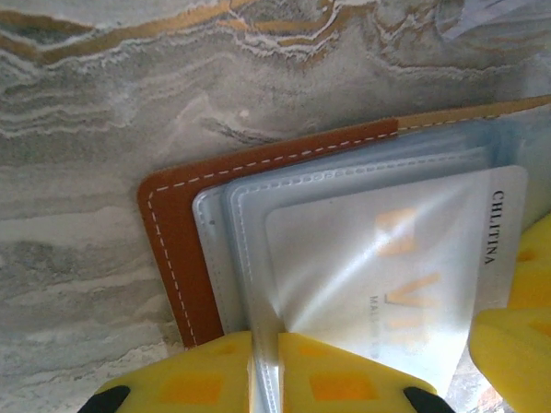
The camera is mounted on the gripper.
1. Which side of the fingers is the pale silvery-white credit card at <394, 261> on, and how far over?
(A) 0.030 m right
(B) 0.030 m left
(A)
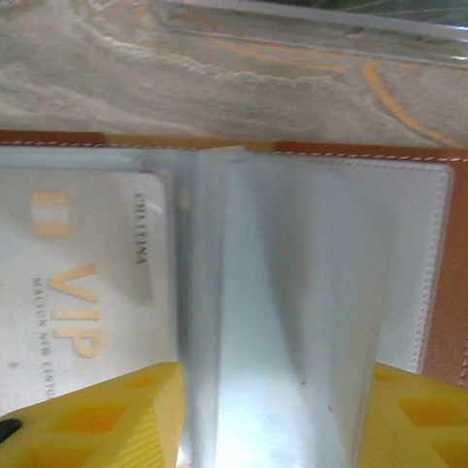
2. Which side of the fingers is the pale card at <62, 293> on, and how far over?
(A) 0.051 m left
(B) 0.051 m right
(A)
